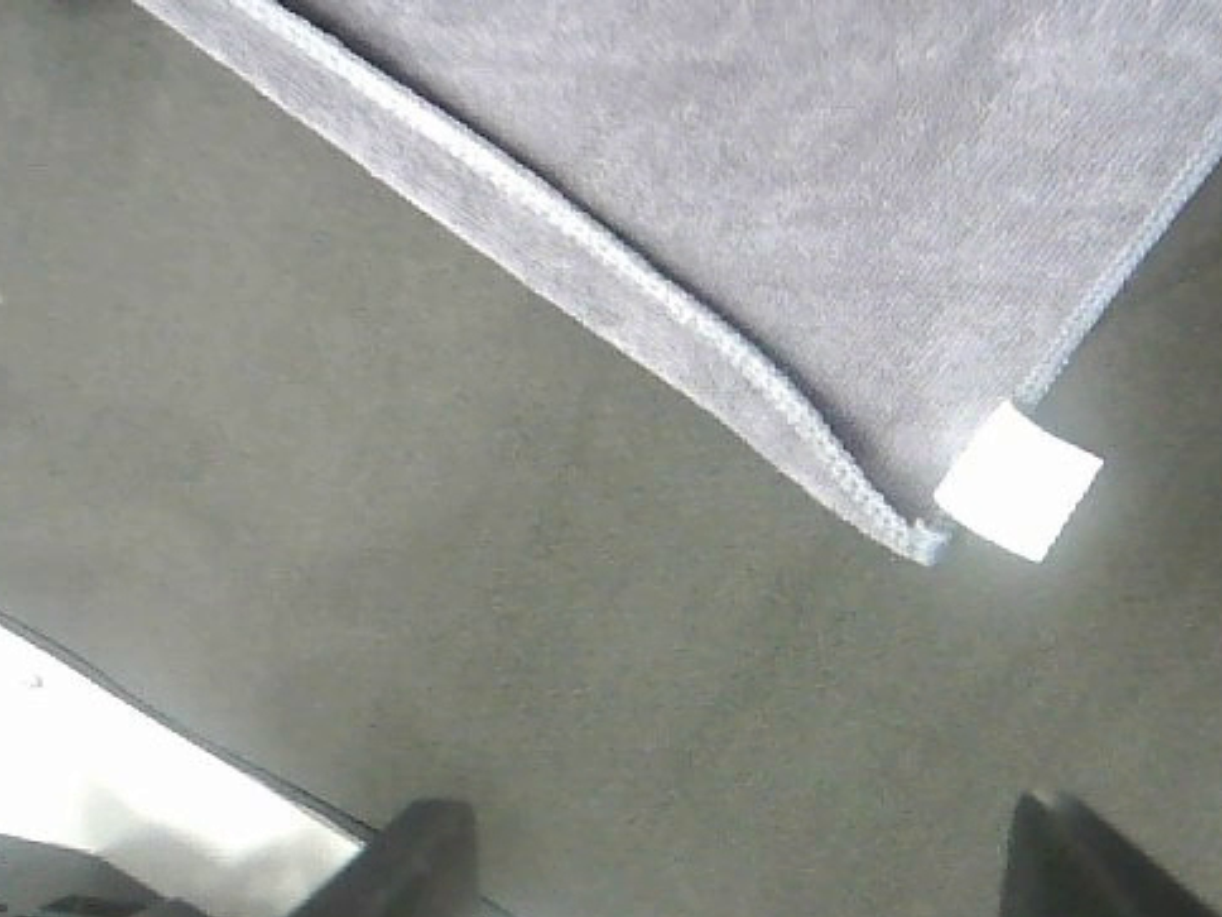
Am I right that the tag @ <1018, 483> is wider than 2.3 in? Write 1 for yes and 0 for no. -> 0
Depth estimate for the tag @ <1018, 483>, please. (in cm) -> roughly 26.7 cm
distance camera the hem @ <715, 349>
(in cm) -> roughly 27.3 cm
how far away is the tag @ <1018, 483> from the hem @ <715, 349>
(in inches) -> roughly 2.8 in
